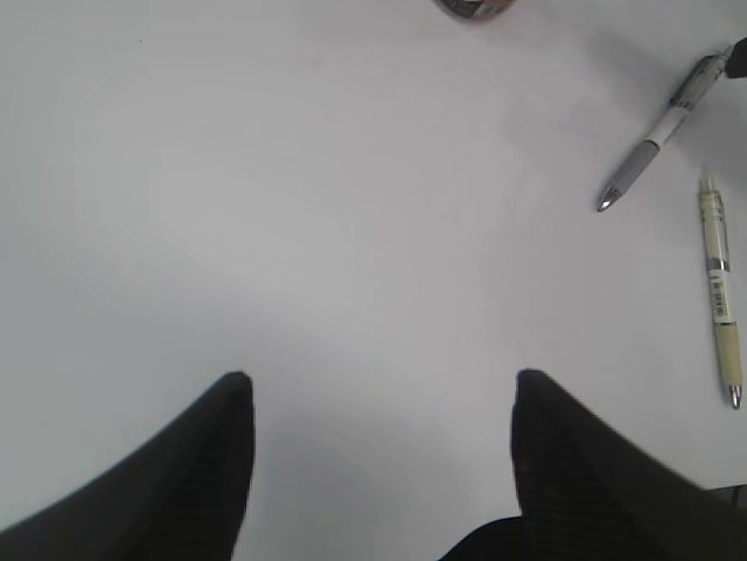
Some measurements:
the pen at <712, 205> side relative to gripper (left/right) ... right
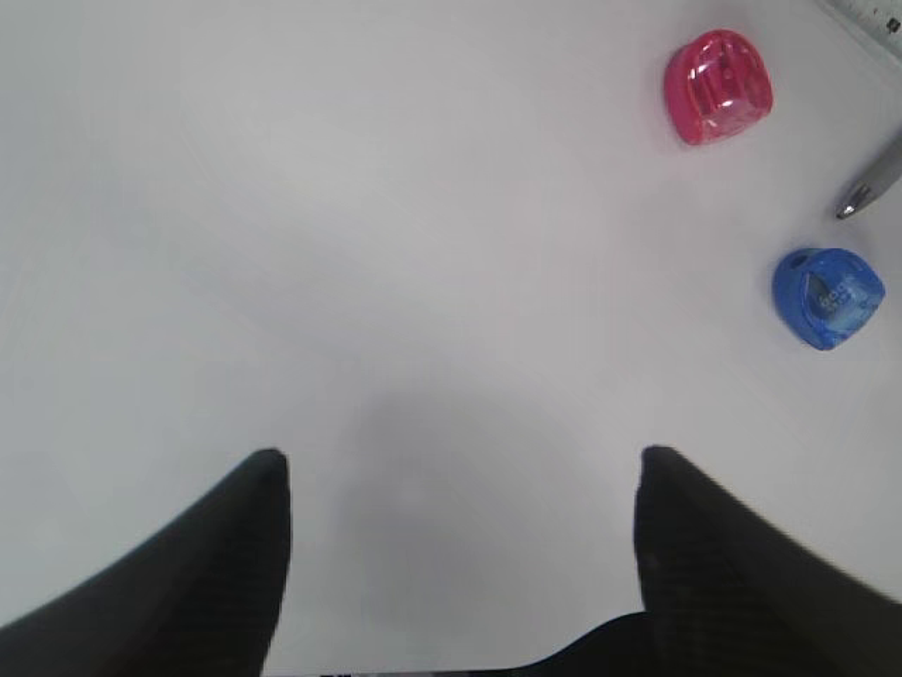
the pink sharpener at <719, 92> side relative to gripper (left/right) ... right
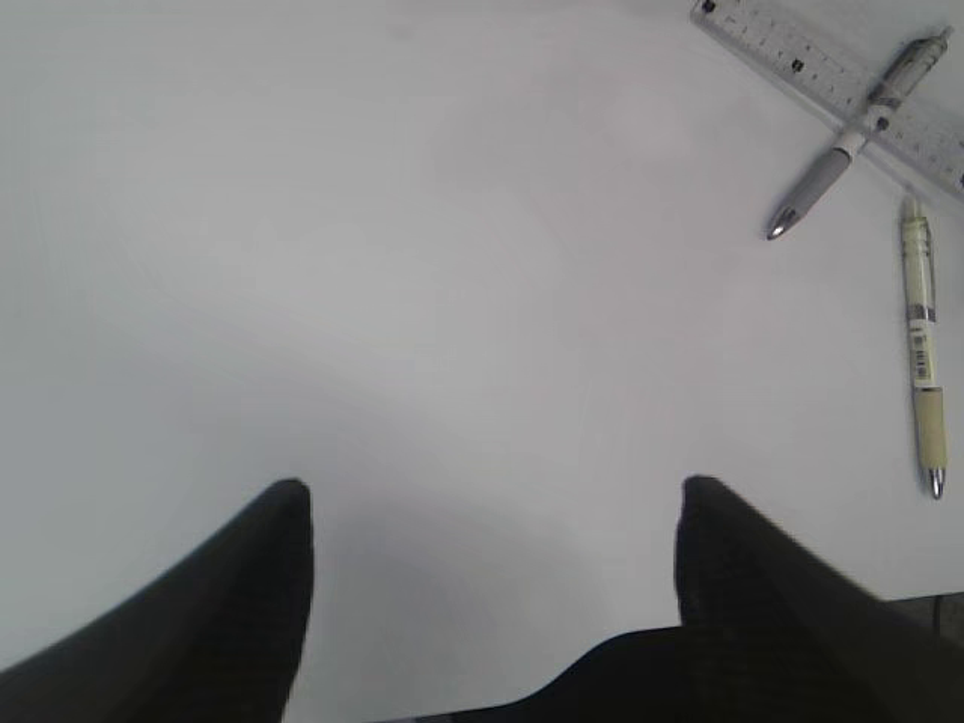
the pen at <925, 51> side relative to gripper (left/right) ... right
